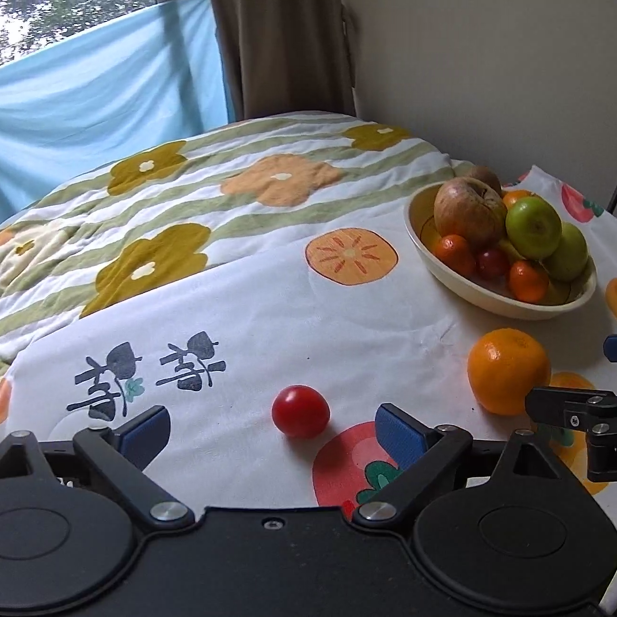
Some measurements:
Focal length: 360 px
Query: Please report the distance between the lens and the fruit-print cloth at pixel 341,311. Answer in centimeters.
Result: Around 26.6 cm
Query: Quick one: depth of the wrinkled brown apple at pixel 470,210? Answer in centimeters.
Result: Around 24.2 cm
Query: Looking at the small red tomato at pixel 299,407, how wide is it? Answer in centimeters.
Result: Around 3.3 cm
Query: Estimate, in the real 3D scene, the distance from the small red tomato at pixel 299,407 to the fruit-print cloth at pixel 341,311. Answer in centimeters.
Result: Around 10.0 cm
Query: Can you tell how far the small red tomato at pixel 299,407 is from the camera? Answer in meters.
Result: Around 0.193 m
